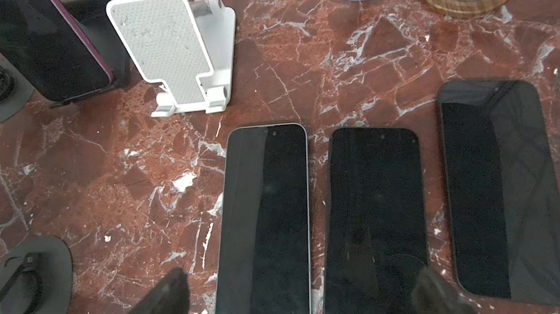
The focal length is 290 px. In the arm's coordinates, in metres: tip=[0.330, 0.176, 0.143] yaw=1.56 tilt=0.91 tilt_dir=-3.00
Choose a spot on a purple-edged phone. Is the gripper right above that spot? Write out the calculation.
Purple-edged phone: pixel (8, 4)
Where the gripper would land: (331, 268)
Error right in the picture: about -0.237 m
Error up in the picture: about 0.182 m
Picture right, in the arm's axes = (cos(yaw), sin(yaw)) = (cos(1.56), sin(1.56)) = (0.011, 1.000)
Picture up, in the arm's axes = (-sin(yaw), cos(yaw)) = (-1.000, 0.011)
Move = error right * picture right + error up * picture up = -0.237 * (0.011, 1.000) + 0.182 * (-1.000, 0.011) = (-0.185, -0.235) m
Target = tip + move = (0.330, 0.176) + (-0.185, -0.235) = (0.145, -0.059) m
Distance to move = sqrt((-0.185)^2 + (-0.235)^2) = 0.299 m
Lined up (within 0.02 m)? 0.299 >= 0.02, so no
